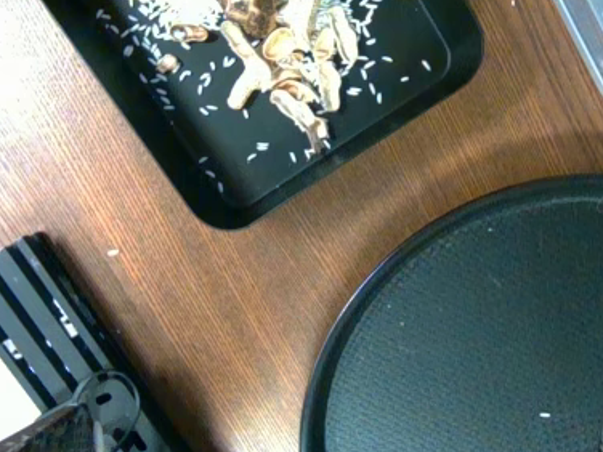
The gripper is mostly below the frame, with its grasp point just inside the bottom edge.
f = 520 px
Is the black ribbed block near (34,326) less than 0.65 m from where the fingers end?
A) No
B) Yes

B

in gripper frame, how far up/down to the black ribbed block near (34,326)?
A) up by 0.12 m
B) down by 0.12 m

B

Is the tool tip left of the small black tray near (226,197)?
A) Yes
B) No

B

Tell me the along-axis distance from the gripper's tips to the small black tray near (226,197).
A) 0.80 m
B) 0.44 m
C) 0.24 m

C

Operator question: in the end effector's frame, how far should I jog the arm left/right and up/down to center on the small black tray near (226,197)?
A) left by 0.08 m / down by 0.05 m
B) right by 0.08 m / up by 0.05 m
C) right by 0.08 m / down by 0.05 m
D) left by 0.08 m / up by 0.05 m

A

